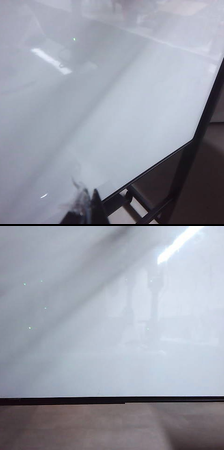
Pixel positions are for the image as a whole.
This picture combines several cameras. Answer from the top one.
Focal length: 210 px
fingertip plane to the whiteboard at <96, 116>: 24 cm
